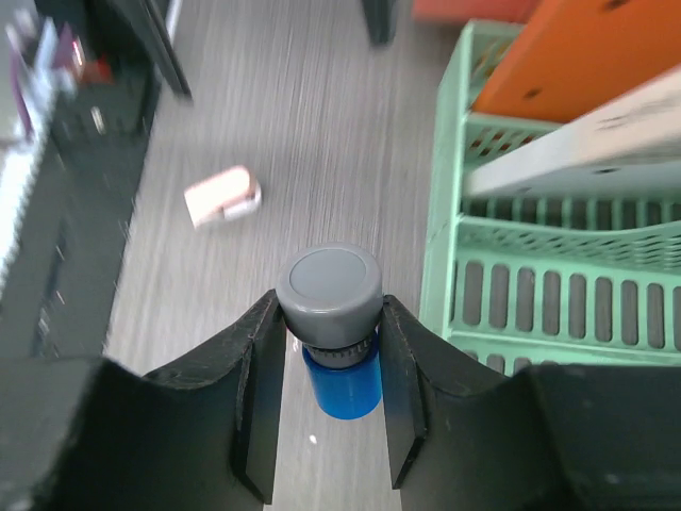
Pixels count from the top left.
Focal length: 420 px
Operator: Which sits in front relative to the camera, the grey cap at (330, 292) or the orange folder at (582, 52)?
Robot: It's the grey cap.
